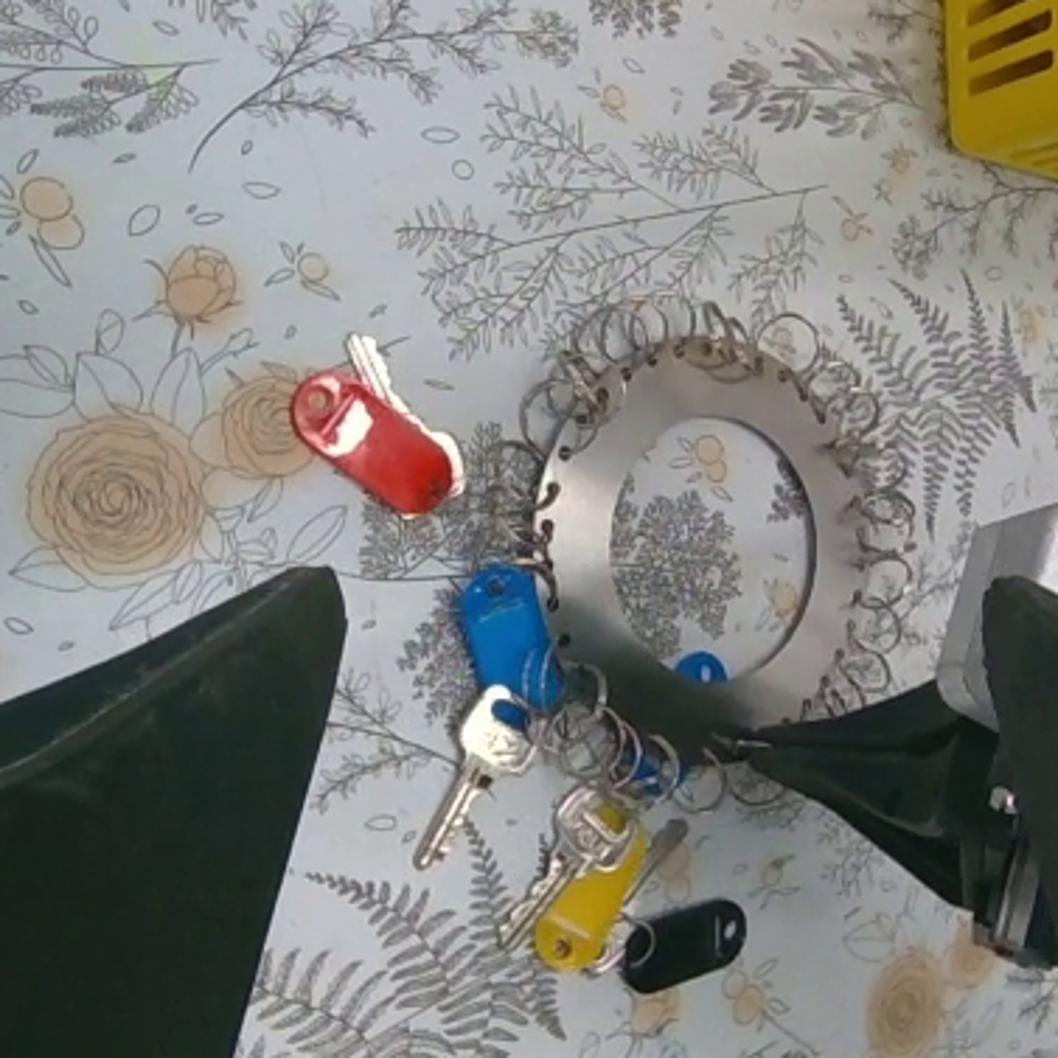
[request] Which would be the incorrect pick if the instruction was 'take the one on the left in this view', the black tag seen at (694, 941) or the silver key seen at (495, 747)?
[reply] the black tag
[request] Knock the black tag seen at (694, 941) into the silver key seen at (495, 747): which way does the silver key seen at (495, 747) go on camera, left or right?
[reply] left
